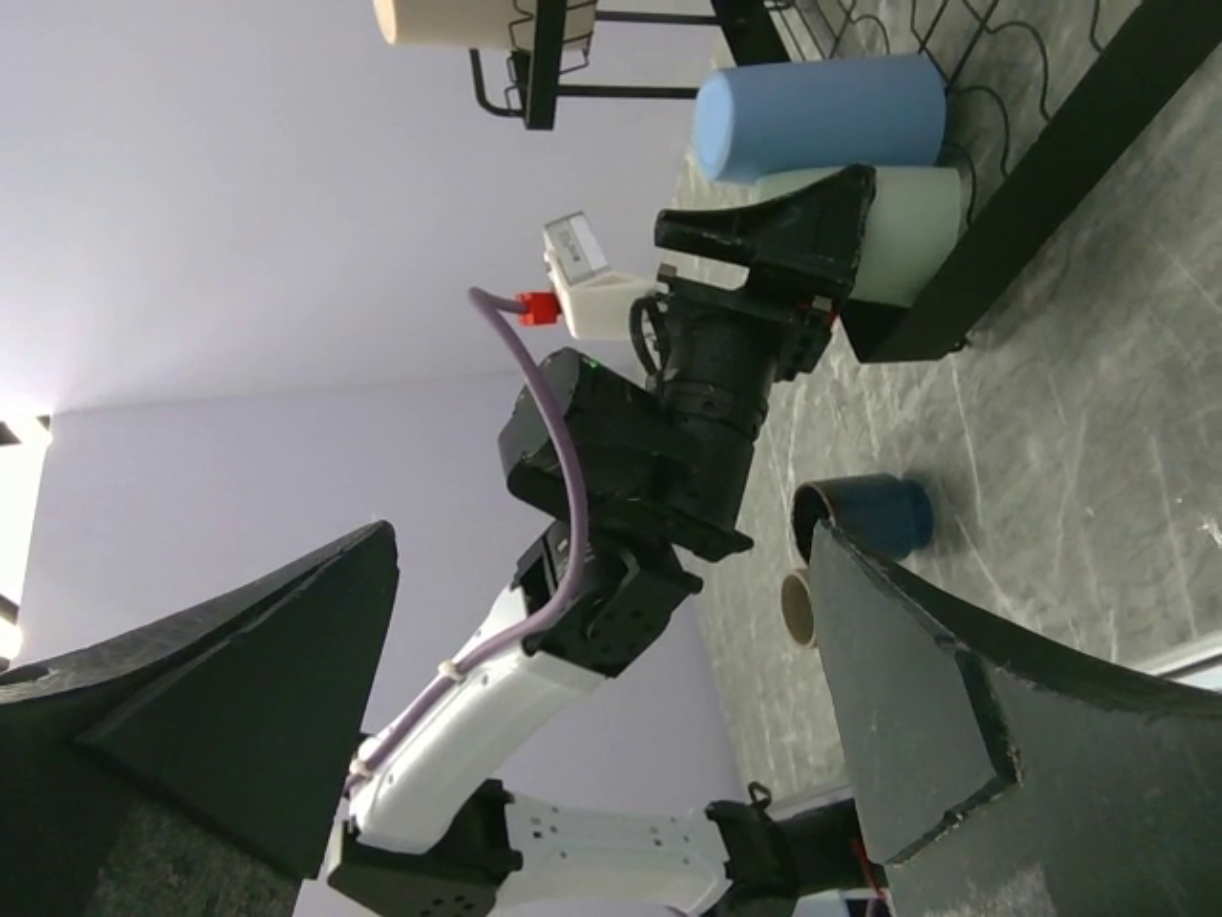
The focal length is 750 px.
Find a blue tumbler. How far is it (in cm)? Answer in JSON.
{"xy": [770, 119], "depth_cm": 41.2}
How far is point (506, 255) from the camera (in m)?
1.010
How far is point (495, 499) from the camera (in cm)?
111.6
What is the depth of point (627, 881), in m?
0.544
